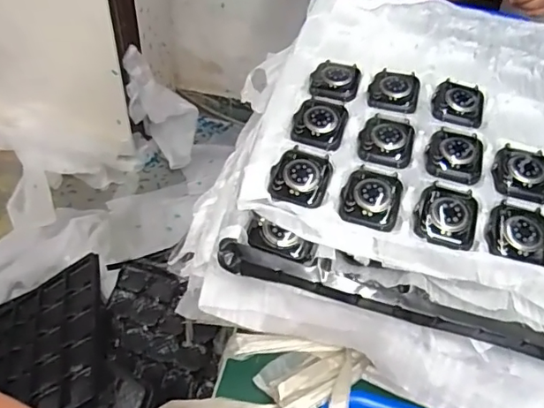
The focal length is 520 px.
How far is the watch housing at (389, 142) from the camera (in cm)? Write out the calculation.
Edges: (358, 135), (412, 147)
True size: about 4.0 cm
Size in the image = sqrt((412 - 358)^2 + (147 - 135)^2) = 55 px
Distance = focal length * true size / size in the image = 520 * 4.0 / 55 = 37.8 cm
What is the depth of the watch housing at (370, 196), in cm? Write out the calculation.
Edges: (341, 191), (399, 207)
True size: about 4.0 cm
Size in the image = sqrt((399 - 341)^2 + (207 - 191)^2) = 60 px
Distance = focal length * true size / size in the image = 520 * 4.0 / 60 = 34.7 cm
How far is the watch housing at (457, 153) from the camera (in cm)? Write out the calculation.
Edges: (425, 151), (482, 165)
True size: about 4.1 cm
Size in the image = sqrt((482 - 425)^2 + (165 - 151)^2) = 59 px
Distance = focal length * true size / size in the image = 520 * 4.1 / 59 = 36.1 cm
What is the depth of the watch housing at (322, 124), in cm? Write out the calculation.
Edges: (293, 115), (344, 130)
True size: about 3.9 cm
Size in the image = sqrt((344 - 293)^2 + (130 - 115)^2) = 53 px
Distance = focal length * true size / size in the image = 520 * 3.9 / 53 = 38.3 cm
